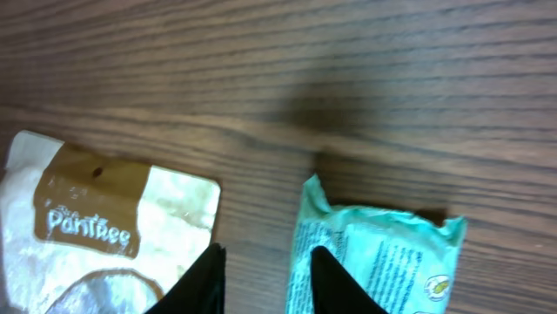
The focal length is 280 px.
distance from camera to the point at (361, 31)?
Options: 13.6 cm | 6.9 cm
13.6 cm
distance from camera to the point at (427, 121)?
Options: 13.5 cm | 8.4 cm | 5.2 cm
13.5 cm
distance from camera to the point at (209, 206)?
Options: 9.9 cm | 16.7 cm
16.7 cm
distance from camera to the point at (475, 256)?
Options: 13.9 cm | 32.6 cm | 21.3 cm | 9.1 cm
13.9 cm
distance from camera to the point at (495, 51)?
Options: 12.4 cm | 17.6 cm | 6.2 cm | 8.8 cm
12.4 cm
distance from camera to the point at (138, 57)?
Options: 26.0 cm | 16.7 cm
16.7 cm
